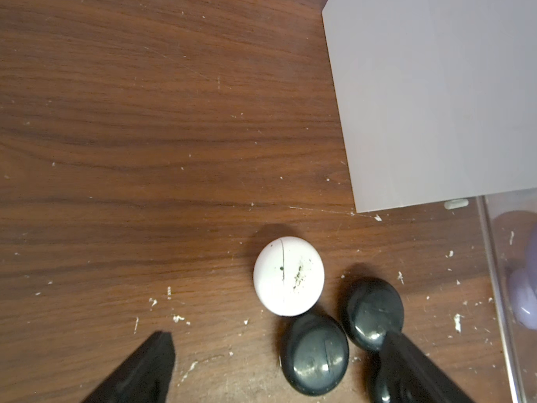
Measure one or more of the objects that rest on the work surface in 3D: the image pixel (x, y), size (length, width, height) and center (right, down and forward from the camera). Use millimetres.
- black round stone: [314, 350], [44, 42, 25], [28, 91, 186] mm

